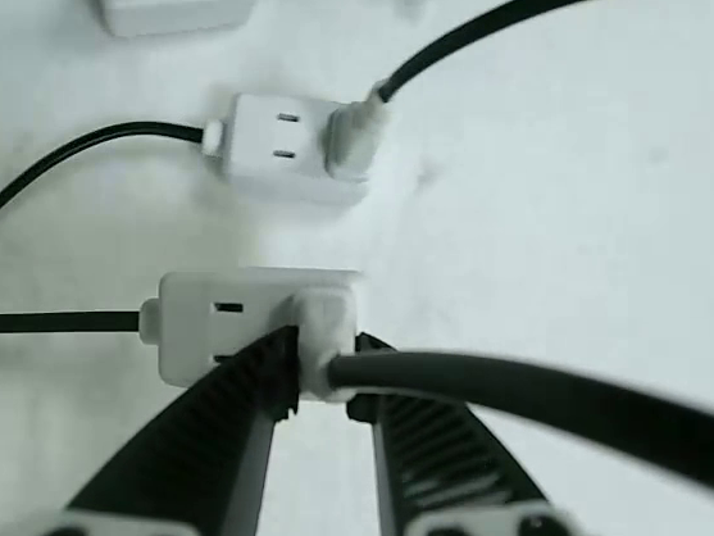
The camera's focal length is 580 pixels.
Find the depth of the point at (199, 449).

Close to 94 mm.

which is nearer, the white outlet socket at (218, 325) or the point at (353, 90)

The white outlet socket at (218, 325) is closer.

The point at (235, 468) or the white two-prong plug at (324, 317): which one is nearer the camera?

The point at (235, 468) sits closer.

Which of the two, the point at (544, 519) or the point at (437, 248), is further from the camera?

That's the point at (437, 248).

